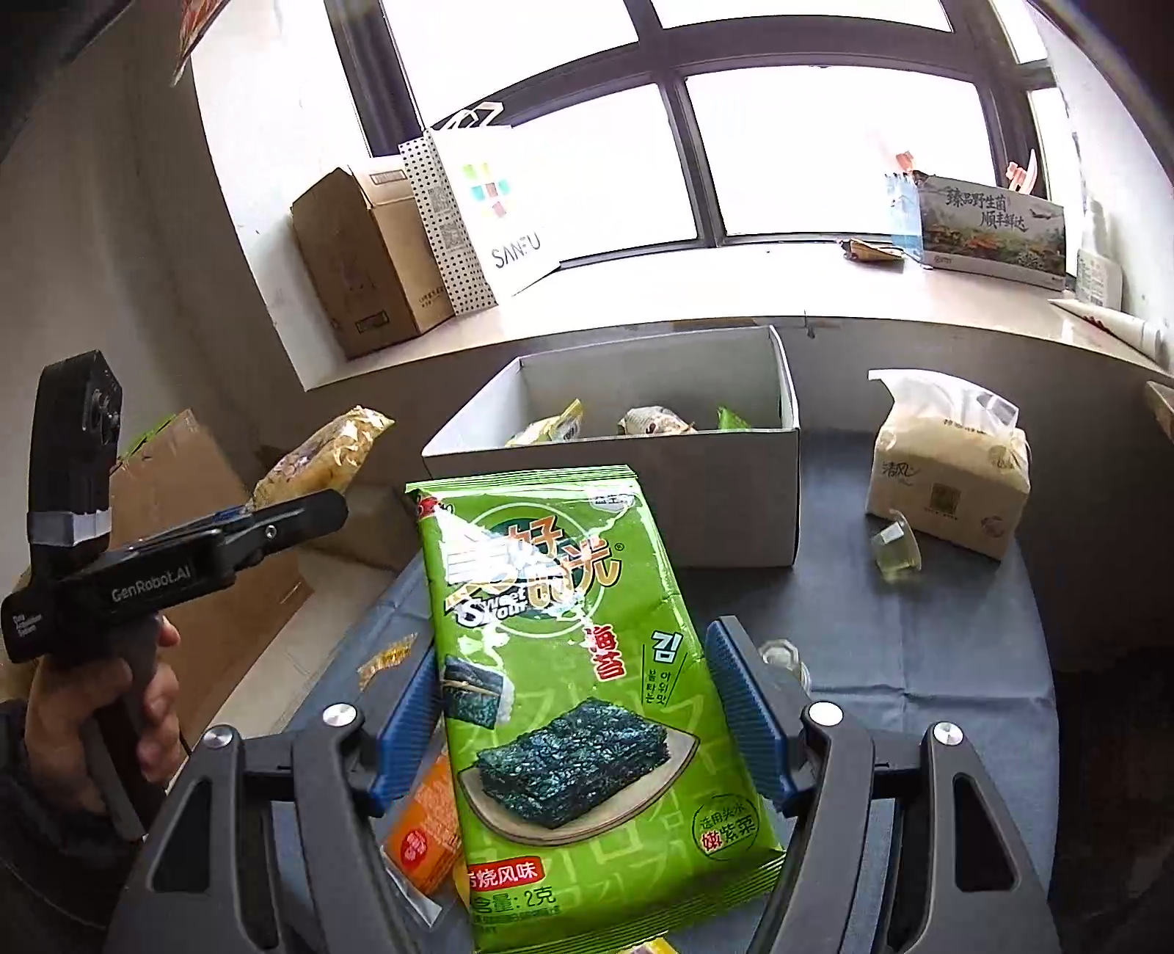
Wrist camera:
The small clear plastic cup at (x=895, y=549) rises 0.04 m from the work surface.
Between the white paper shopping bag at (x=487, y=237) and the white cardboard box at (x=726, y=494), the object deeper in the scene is the white paper shopping bag.
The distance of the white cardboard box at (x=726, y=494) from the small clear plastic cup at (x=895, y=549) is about 0.14 m.
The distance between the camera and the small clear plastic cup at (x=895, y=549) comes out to 0.27 m.
